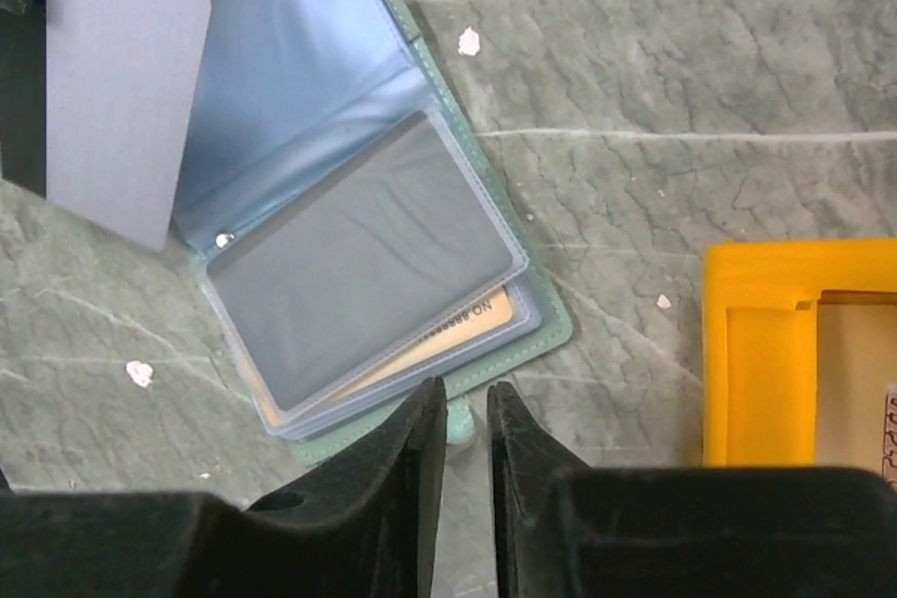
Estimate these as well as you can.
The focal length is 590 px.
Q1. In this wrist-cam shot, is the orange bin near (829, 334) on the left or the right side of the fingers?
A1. Right

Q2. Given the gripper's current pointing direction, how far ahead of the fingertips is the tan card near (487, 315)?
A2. 25 millimetres

